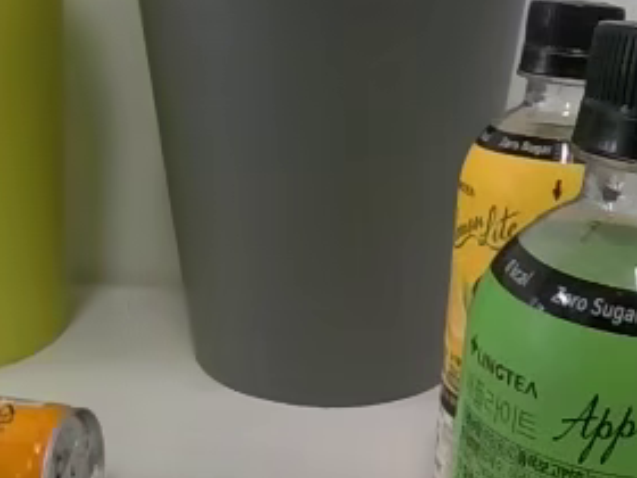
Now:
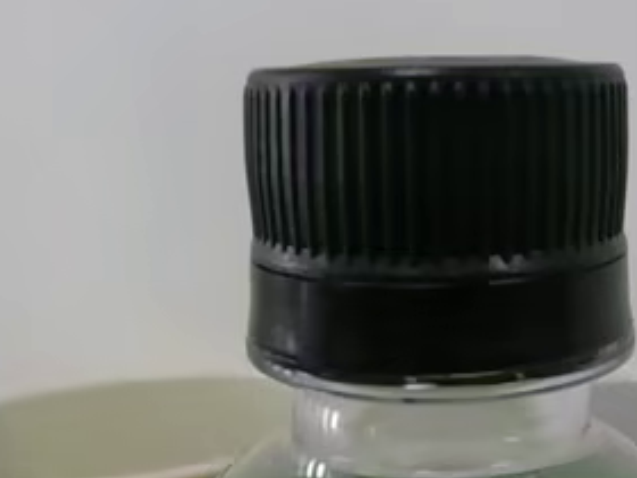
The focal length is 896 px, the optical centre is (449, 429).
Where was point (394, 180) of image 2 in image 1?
moved
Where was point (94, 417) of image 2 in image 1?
out of view
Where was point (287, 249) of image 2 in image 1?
moved
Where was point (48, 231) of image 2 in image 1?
out of view
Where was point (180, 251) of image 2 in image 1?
out of view
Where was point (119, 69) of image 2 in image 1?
out of view
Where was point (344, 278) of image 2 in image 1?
moved
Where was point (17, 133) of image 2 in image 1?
out of view
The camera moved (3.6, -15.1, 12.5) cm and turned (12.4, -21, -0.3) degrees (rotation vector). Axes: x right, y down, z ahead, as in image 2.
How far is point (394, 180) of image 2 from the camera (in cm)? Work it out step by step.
Same point in image 1: it moved, so can't triangulate
Estimated depth: about 10.6 cm
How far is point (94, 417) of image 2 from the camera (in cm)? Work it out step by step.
Same point in image 1: out of view, so can't triangulate
Estimated depth: about 47.3 cm
